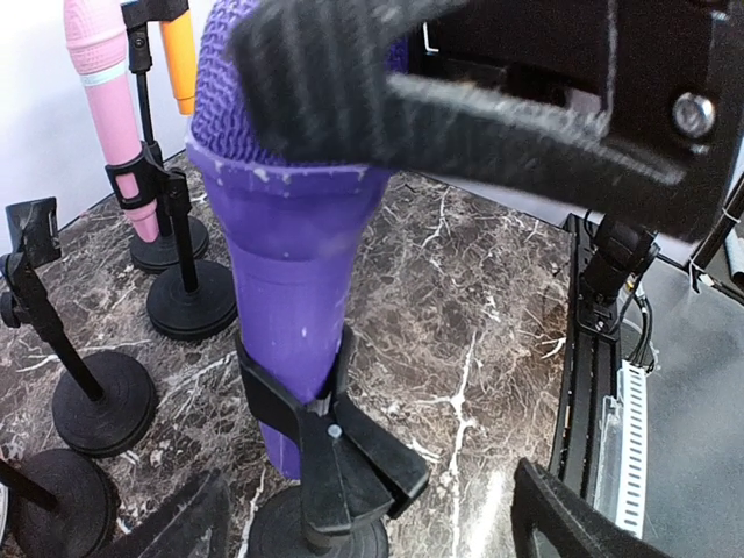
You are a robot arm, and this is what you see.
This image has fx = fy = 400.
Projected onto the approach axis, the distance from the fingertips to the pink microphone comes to 16.6 centimeters.
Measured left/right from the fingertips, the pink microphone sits 17.5 centimeters to the left.
